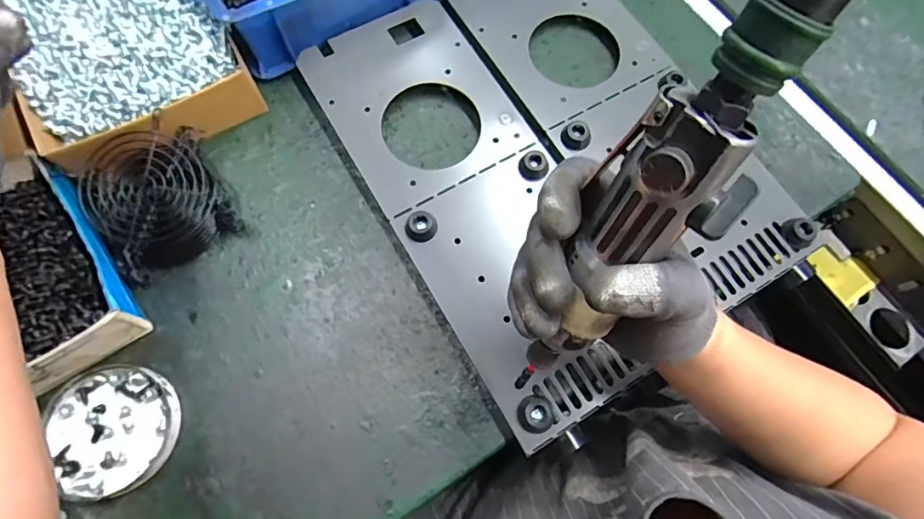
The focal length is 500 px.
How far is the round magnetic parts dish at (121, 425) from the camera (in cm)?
35.5
